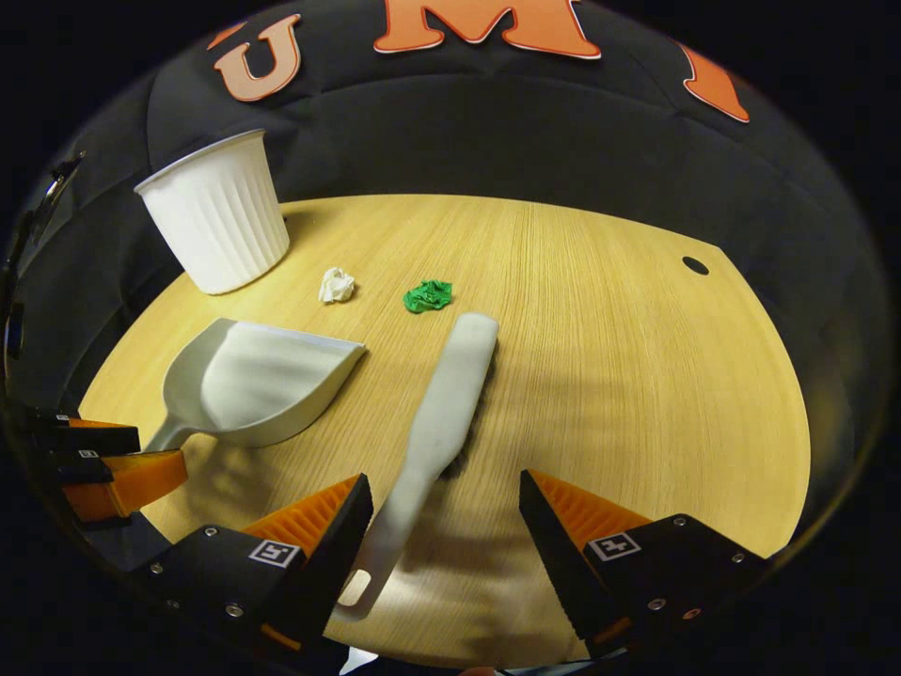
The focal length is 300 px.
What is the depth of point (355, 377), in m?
0.258
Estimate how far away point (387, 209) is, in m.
0.489
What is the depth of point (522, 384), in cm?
23.4
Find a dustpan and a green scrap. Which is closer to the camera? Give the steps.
Dustpan: pixel (256, 374), depth ≈ 26.4 cm
Green scrap: pixel (427, 297), depth ≈ 29.5 cm
Depths: 26.4 < 29.5
Closer to the camera: dustpan
